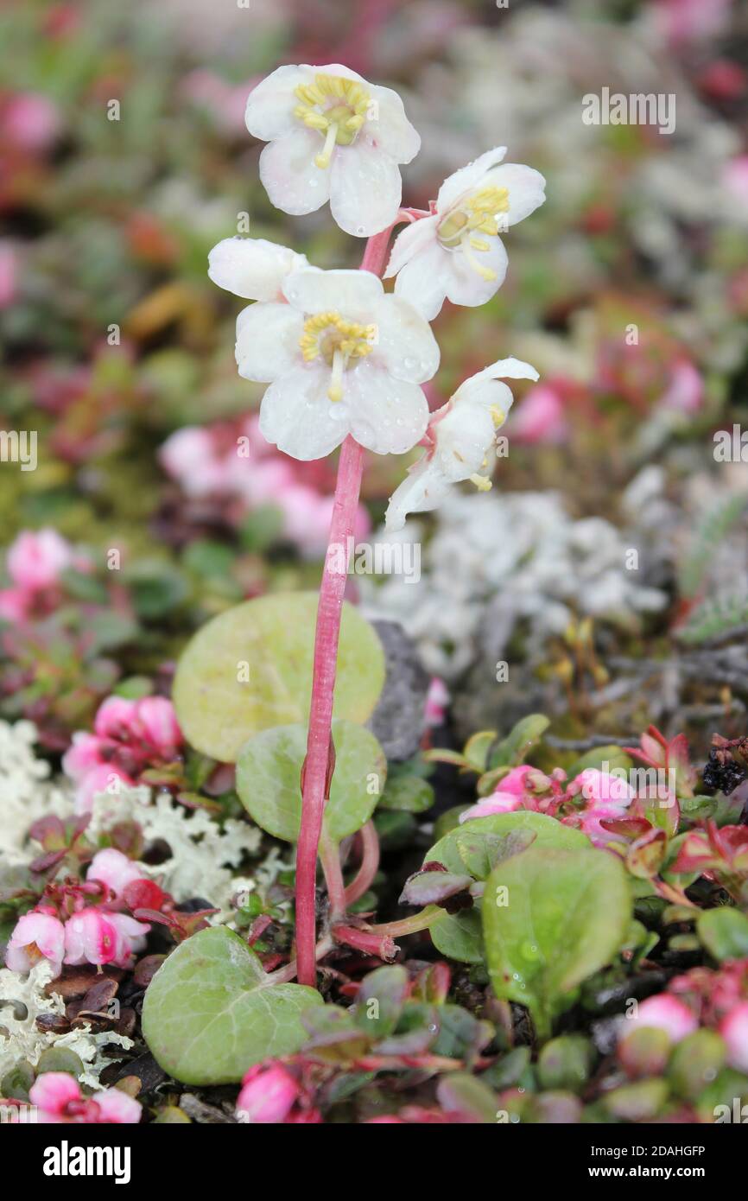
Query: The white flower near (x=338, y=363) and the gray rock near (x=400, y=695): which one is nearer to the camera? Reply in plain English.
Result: The white flower is closer.
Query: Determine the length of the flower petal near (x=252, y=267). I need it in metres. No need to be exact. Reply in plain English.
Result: Approximately 0.01 metres.
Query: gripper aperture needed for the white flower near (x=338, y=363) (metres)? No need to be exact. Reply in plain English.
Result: Something like 0.02 metres.
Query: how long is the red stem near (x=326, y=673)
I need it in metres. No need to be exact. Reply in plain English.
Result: Roughly 0.08 metres at its longest.
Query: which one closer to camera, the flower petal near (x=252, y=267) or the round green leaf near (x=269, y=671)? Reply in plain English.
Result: Pretty sure it's the flower petal.
